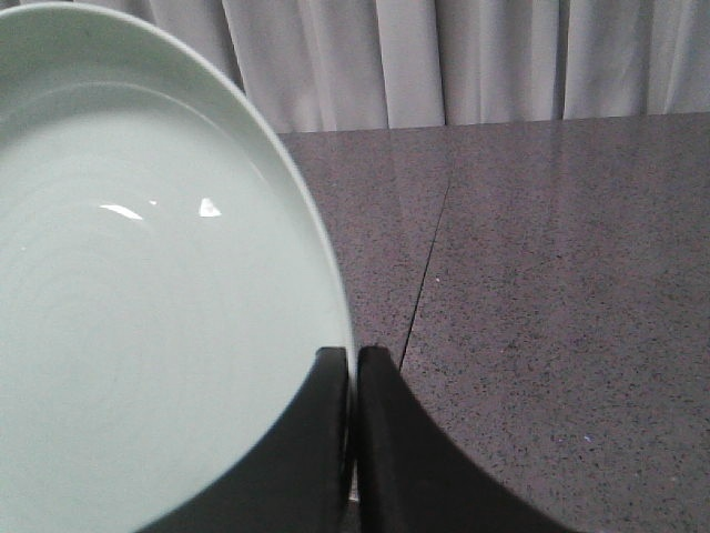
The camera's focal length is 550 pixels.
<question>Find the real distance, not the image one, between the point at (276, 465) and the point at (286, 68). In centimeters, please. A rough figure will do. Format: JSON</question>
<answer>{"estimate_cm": 90}</answer>
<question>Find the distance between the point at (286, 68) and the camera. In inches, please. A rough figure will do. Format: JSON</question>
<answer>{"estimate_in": 35}</answer>
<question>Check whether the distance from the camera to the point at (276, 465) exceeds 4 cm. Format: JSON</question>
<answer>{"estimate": true}</answer>
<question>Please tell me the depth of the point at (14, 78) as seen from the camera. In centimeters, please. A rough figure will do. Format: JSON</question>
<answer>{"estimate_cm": 16}</answer>
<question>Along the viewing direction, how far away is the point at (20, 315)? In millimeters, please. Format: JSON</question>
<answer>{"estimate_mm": 171}</answer>
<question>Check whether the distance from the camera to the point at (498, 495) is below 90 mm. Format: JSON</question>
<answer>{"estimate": true}</answer>
